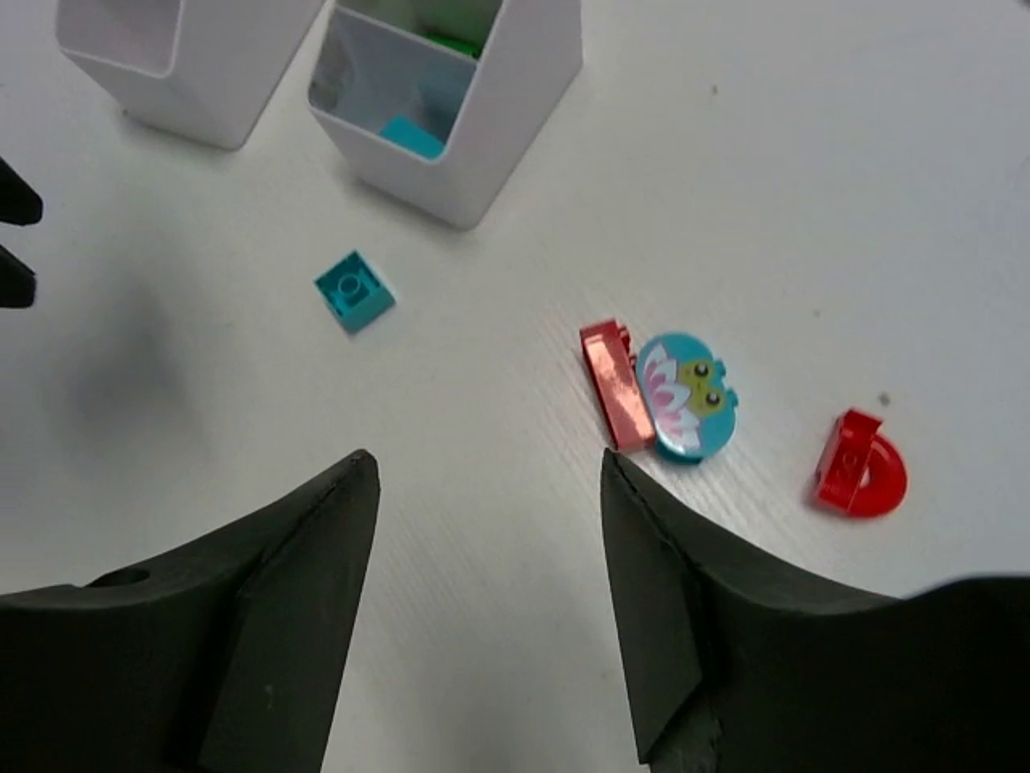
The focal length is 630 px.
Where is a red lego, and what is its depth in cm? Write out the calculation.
Location: (605, 338)
Endpoints: (600, 322), (634, 450)
Span in the image = sqrt((634 - 600)**2 + (450 - 322)**2) = 132 px
Real span ~ 6.7 cm
Depth = focal length * real span / span in the image = 630 * 6.7 / 132 = 32.0 cm
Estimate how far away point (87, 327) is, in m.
0.41
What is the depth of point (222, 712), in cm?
7.3
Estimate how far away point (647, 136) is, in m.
0.38
